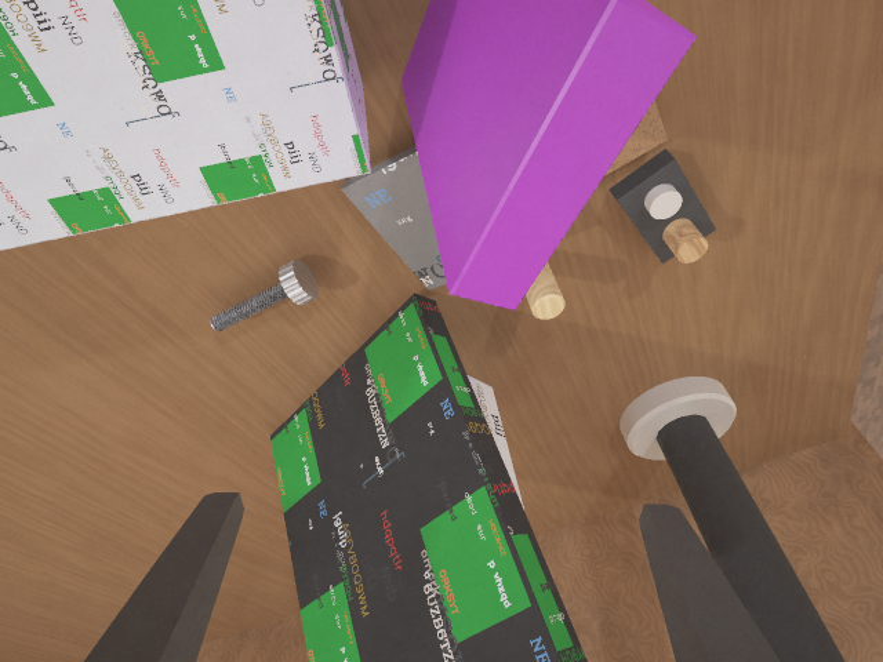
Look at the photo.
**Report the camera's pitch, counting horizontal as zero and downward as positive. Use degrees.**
Roughly 45 deg.

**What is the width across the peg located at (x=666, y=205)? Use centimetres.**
Roughly 1.7 cm.

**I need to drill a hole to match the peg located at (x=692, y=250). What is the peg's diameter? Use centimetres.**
Roughly 1.7 cm.

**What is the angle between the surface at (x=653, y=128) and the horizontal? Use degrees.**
Roughly 0 deg.

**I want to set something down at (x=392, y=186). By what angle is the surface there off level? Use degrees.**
Roughly 14 deg.

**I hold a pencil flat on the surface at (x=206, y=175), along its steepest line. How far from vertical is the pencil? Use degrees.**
Roughly 90 deg.

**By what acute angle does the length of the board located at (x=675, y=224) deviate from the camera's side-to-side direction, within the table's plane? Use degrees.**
Roughly 50 deg.

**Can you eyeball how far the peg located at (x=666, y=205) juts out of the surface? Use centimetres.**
Roughly 0.8 cm.

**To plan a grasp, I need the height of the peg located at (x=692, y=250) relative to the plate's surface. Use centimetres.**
Roughly 1.9 cm.

